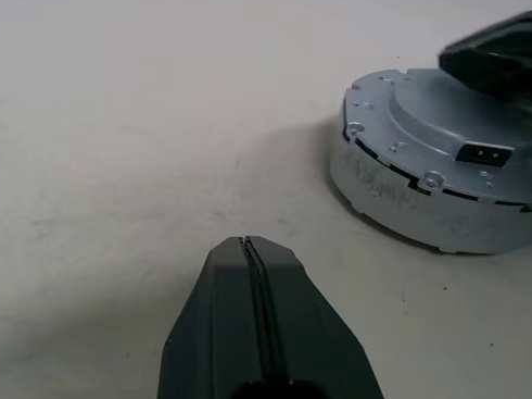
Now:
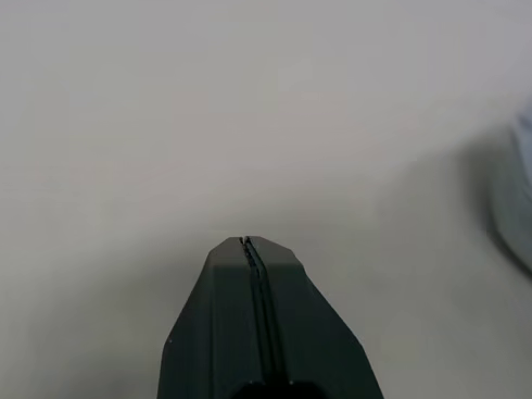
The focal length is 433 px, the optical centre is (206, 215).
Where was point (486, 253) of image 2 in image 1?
[314, 184]
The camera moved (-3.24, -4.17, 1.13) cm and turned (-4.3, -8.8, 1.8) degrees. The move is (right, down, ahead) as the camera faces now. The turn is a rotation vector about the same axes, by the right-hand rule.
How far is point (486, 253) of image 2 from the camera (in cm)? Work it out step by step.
Match in image 1: (314, 184)
Lens distortion: too large to triangulate
Depth ≈ 15.7 cm
